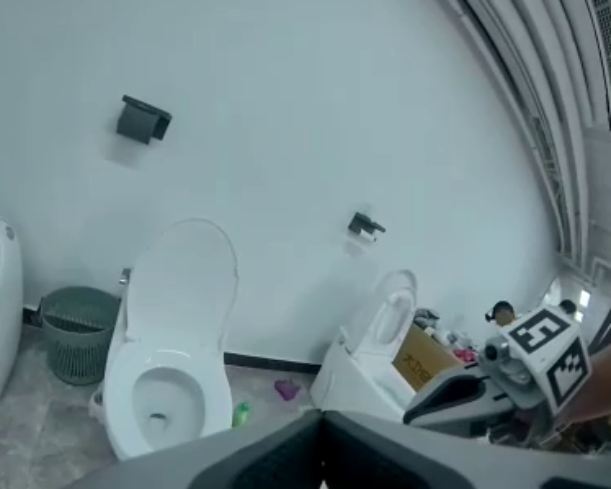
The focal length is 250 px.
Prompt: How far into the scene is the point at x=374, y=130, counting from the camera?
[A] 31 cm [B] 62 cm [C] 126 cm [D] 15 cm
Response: C

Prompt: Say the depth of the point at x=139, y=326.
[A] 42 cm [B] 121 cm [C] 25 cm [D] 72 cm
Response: D

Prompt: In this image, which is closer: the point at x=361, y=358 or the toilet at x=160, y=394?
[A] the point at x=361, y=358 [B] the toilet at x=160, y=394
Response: B

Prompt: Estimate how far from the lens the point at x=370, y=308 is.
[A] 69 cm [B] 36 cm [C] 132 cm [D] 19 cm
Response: C

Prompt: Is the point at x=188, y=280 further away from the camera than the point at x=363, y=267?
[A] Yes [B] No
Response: B

